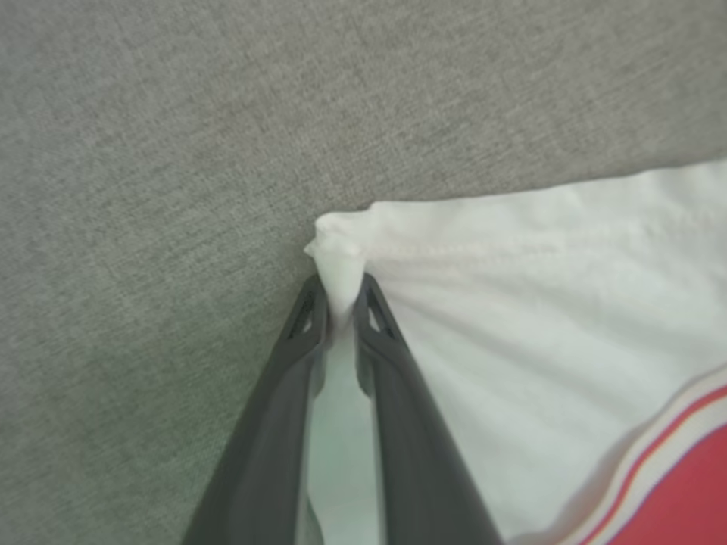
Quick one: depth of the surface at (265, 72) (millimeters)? I'd estimate 90 millimetres.
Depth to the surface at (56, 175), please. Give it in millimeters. Close to 84 millimetres.
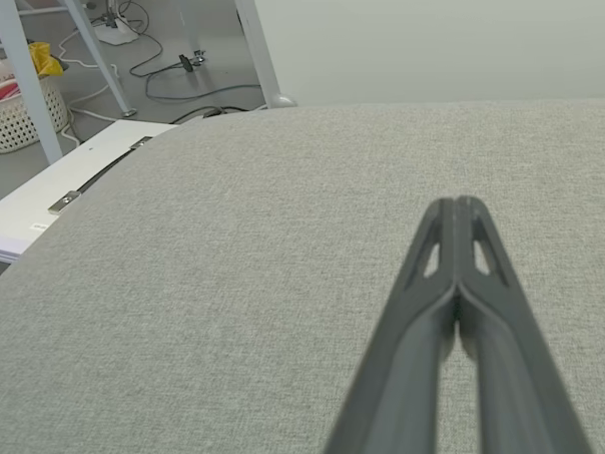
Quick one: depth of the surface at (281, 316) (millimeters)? I'd estimate 292 millimetres.
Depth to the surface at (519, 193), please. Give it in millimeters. Close to 309 millimetres.
